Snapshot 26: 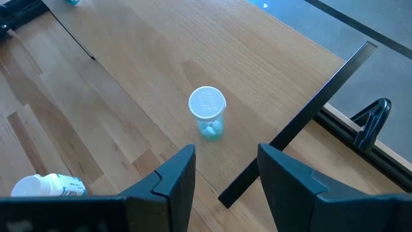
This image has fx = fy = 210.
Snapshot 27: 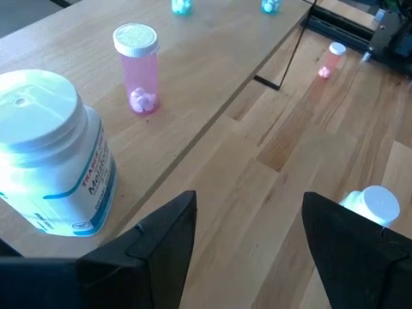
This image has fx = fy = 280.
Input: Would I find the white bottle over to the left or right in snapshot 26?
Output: left
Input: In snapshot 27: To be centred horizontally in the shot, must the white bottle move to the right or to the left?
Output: right
